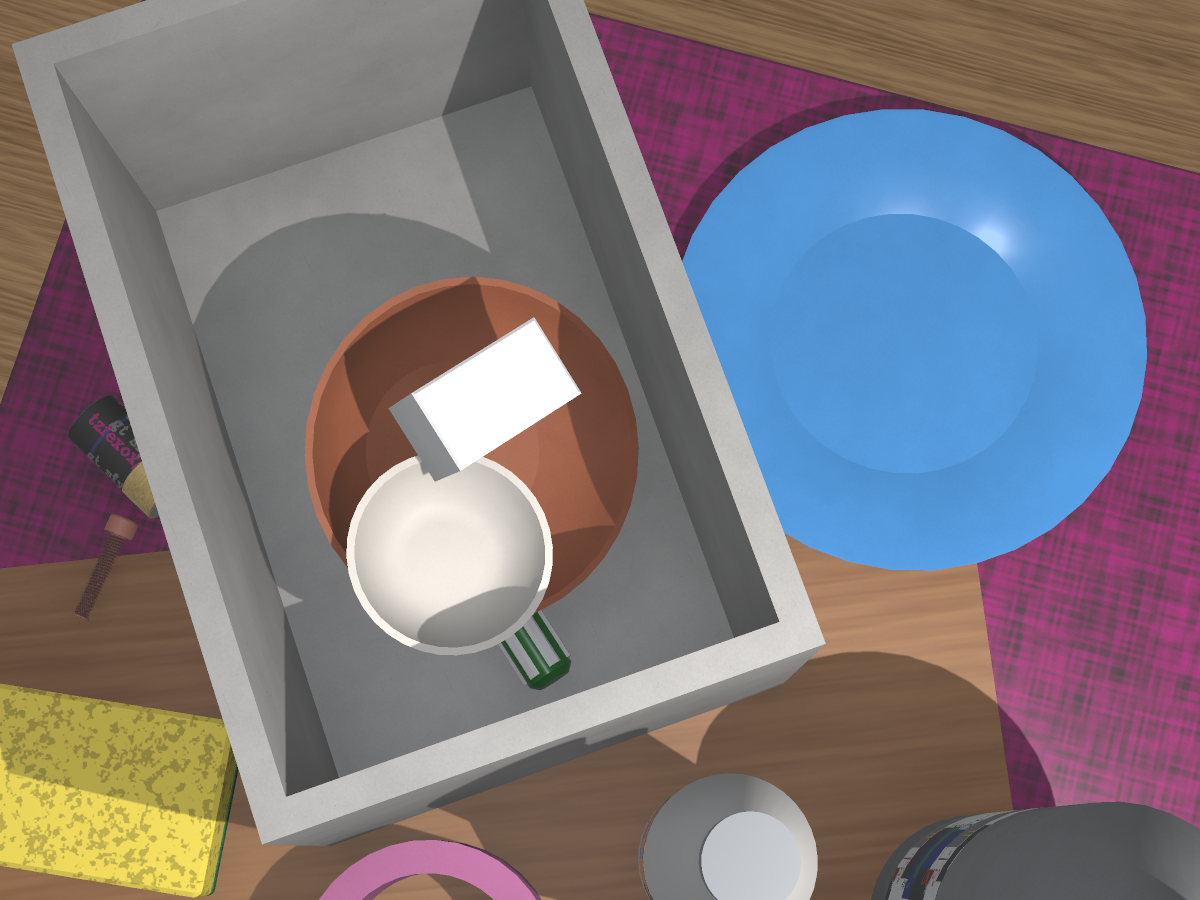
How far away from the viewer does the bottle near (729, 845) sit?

Around 59.6 cm

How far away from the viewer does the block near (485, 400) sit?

Around 73.0 cm

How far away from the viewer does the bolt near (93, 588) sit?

Around 83.4 cm

